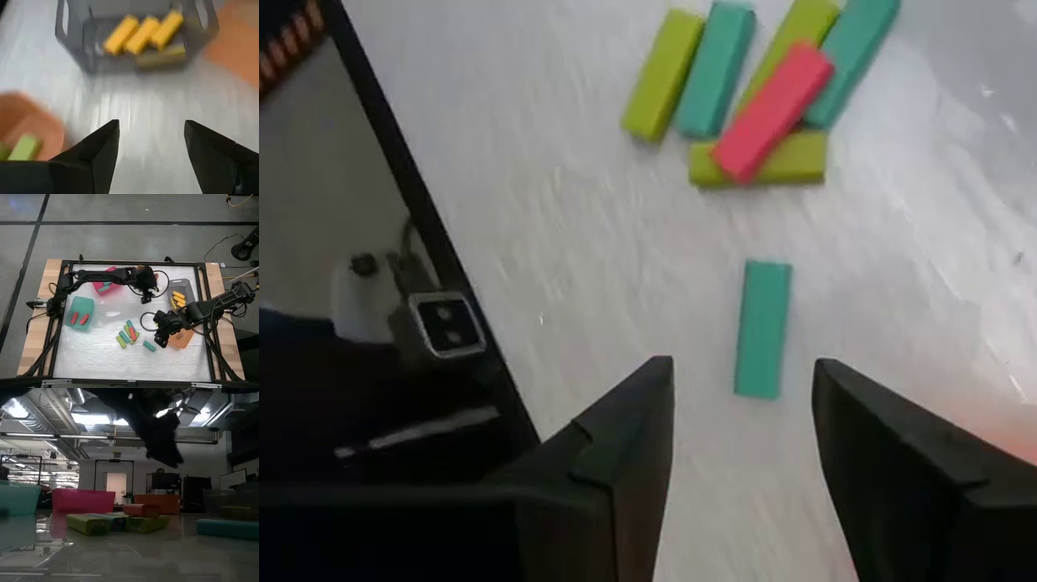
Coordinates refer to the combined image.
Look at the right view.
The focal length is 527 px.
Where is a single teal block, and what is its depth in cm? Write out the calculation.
Pixel: (763, 329)
Opposite edges: (755, 395), (769, 262)
Size in the image = sqrt((769 - 755)^2 + (395 - 262)^2) = 134 px
Real size: about 7.6 cm
Depth = focal length * real size / size in the image = 527 * 7.6 / 134 = 29.9 cm
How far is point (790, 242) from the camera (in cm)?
30.4
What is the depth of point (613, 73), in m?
0.341
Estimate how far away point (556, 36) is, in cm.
35.6
